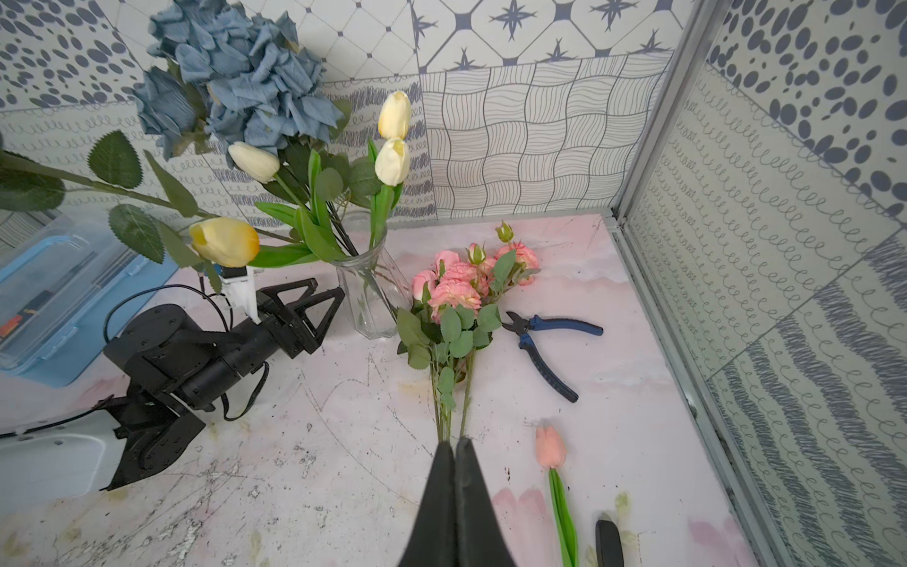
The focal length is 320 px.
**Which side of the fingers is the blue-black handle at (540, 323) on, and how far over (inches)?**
Right: 5.5 inches.

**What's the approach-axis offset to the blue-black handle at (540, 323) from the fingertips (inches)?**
13.9 inches.

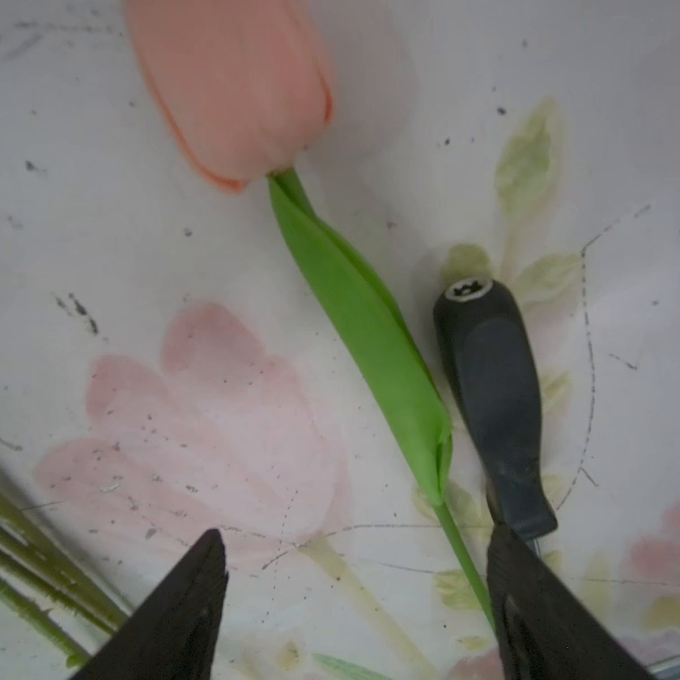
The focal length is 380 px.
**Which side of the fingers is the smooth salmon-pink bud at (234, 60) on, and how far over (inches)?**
Left: 0.8 inches.

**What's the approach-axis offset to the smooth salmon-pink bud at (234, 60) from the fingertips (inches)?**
0.6 inches.

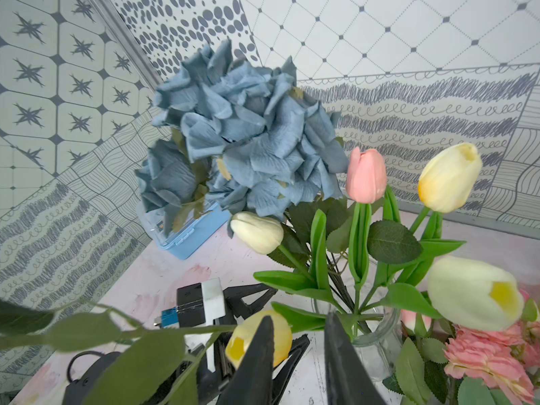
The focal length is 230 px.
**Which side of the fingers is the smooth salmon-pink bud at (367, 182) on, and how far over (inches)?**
Right: 2.2 inches.

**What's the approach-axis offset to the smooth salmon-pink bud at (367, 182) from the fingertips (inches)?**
4.2 inches.

